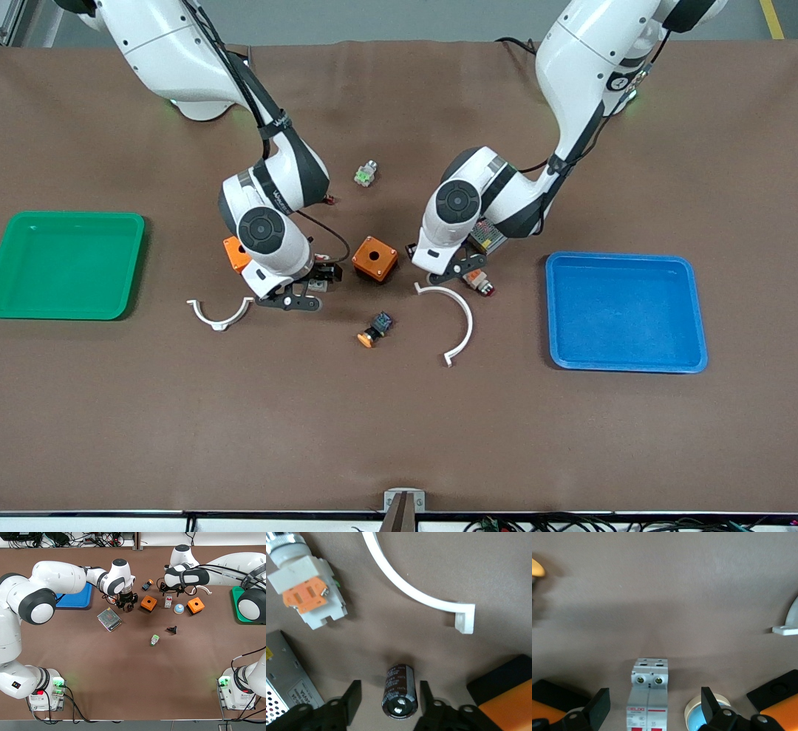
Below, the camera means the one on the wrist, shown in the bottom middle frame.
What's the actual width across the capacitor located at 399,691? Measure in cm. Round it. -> 3 cm
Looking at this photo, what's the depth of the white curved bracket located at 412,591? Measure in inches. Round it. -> 5 in
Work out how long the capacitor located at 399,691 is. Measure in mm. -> 50 mm
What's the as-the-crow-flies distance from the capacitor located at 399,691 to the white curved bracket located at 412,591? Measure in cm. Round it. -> 8 cm
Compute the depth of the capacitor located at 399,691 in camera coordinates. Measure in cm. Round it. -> 13 cm
